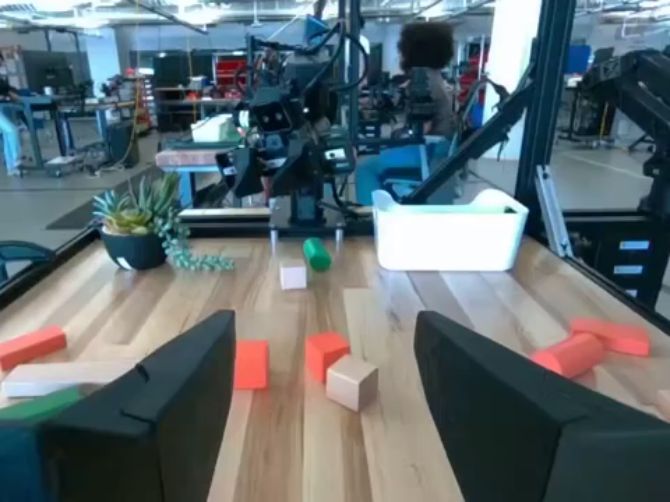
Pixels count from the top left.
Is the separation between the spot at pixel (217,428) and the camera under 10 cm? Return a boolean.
true
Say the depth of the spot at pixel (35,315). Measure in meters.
0.494 m from the camera.
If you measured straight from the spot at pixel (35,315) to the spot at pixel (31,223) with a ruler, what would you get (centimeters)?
Around 358.1 cm.
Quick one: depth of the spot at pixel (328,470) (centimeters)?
Roughly 30.6 cm.
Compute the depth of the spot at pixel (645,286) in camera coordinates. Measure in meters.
Close to 0.833 m.
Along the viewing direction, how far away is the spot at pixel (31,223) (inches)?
133.6 in or so.
